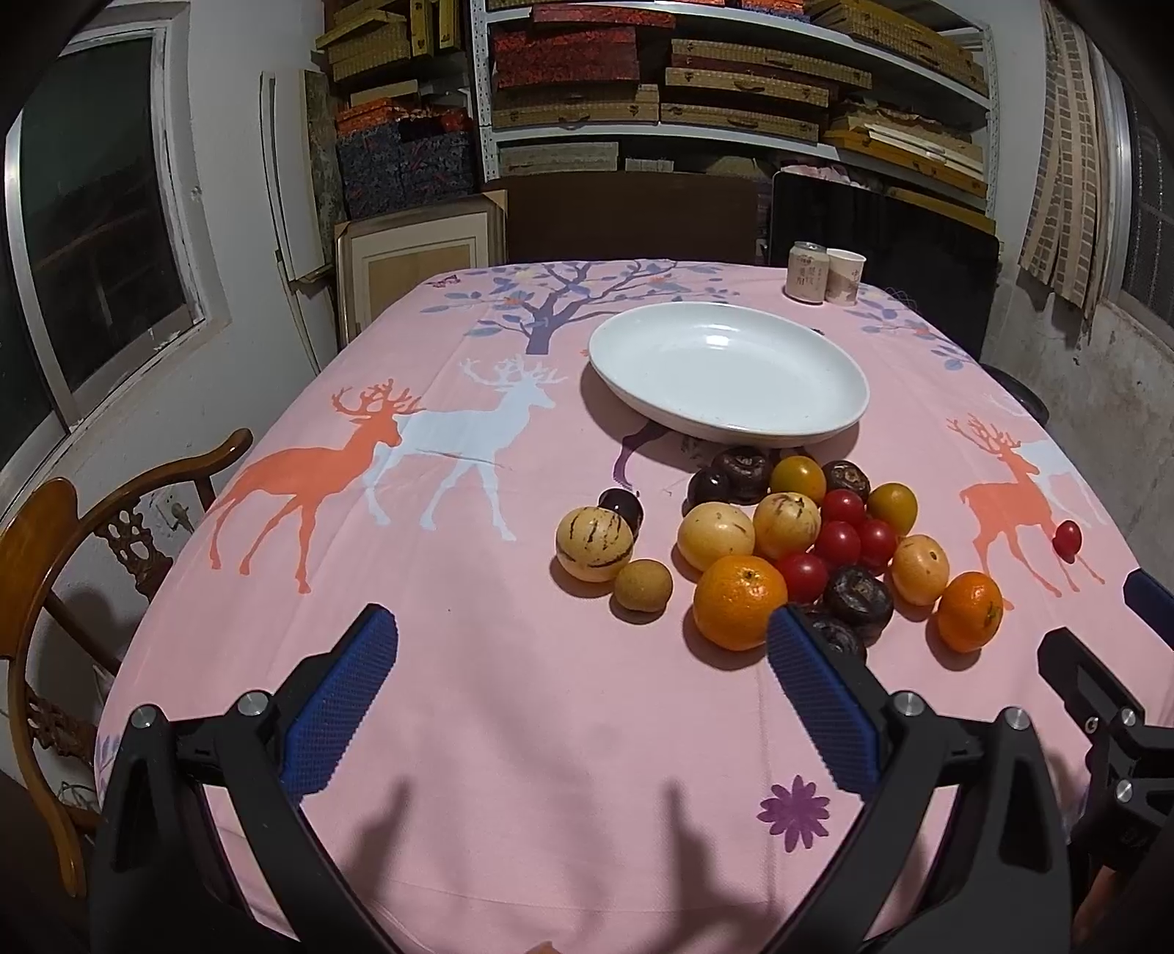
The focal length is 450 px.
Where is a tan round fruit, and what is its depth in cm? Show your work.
Pixel: (593, 541)
Opposite edges: (556, 532), (629, 556)
Span in pixels = sqrt((629 - 556)**2 + (556 - 532)**2) = 77 px
True span ~ 4.0 cm
Depth = focal length * true span / span in pixels = 450 * 4.0 / 77 = 23.4 cm
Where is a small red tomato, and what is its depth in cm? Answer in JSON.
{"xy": [805, 574], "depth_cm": 21.0}
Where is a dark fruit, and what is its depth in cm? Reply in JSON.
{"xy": [858, 597], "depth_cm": 19.7}
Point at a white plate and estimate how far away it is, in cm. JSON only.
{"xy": [711, 372], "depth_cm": 40.3}
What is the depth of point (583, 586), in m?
0.240
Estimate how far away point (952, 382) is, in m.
0.406
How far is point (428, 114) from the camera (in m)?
1.292
